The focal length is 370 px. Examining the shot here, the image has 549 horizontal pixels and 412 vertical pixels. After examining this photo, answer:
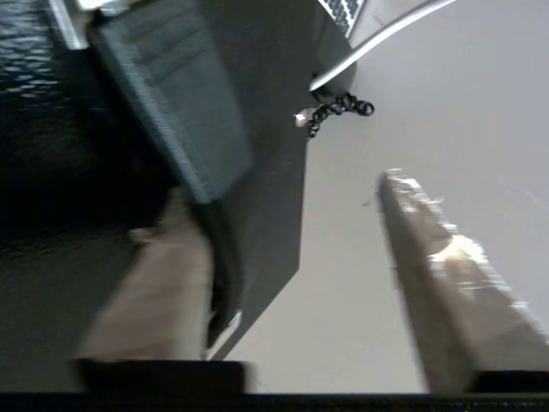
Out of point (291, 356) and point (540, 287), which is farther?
point (291, 356)

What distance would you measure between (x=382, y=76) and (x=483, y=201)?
180mm

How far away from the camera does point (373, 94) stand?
43.7cm

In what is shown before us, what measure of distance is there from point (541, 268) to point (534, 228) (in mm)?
39

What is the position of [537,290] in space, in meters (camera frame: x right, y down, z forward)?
(0.261, 0.084, 0.365)

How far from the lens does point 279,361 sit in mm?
497

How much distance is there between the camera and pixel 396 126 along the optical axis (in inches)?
16.77

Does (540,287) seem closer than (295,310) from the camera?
Yes

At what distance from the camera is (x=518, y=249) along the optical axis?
372 mm

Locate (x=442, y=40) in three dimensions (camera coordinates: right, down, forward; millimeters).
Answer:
(183, -180, 401)

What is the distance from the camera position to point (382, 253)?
0.435m

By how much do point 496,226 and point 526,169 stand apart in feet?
0.210

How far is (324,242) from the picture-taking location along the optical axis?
46.8 centimetres

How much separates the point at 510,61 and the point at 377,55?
137mm

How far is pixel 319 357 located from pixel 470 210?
0.256 meters

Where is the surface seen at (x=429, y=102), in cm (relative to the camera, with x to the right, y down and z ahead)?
(17.1, -11.4, 40.9)

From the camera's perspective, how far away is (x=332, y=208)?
1.517 ft

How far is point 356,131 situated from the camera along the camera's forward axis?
44.7 cm

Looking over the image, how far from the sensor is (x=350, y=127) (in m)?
0.450

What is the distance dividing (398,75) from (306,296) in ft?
0.956

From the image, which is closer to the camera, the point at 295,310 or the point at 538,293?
the point at 538,293
